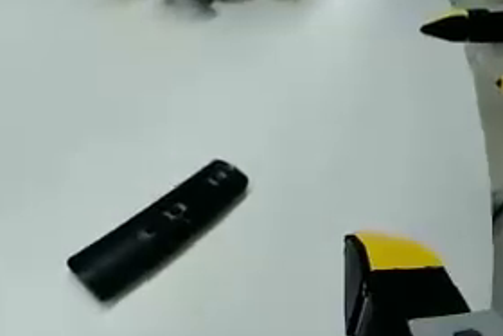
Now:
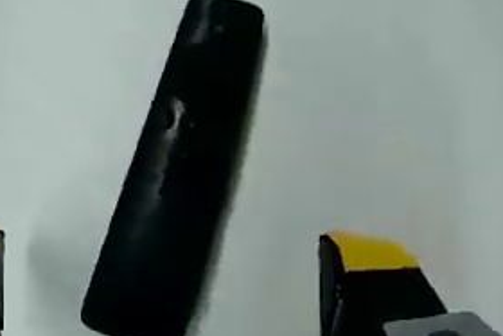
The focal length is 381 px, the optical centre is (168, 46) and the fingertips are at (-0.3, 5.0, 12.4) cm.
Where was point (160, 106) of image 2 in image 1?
[166, 202]
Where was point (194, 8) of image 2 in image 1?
[212, 165]
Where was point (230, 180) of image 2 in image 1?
[169, 257]
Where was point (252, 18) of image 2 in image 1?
[240, 182]
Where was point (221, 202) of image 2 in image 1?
[155, 264]
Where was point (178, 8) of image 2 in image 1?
[207, 163]
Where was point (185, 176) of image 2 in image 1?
[160, 239]
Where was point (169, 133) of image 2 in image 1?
[170, 215]
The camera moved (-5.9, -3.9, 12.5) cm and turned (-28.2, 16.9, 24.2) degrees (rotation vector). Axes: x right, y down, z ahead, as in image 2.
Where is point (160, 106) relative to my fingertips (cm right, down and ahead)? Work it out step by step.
In image 1: (166, 202)
Lens distortion: too large to triangulate
Depth by eye ≈ 14.9 cm
Right of the camera = (x − centre x) × depth ÷ focal length = (160 − 168) × 14.9 ÷ 381 = -0.3 cm
Down from the camera = (y − centre y) × depth ÷ focal length = (106 − 46) × 14.9 ÷ 381 = 2.3 cm
From the fingertips = (right, down, depth) − fingertips = (-0.3, 2.3, 14.9) − (-0.3, 5.0, 12.4) = (0.0, -2.7, 2.5) cm
Would closing now pinch that exact spot? no
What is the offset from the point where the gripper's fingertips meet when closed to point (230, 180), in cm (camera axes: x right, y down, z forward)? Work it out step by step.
In image 1: (169, 257)
Lens distortion: too large to triangulate
Depth by eye ≈ 13.6 cm
Right of the camera ≈ 2.4 cm
Down from the camera ≈ 5.0 cm
From the fingertips = (right, down, depth) − fingertips = (2.4, 5.0, 13.6) − (-0.3, 5.0, 12.4) = (2.7, 0.0, 1.2) cm
Would closing now pinch that exact spot? maybe
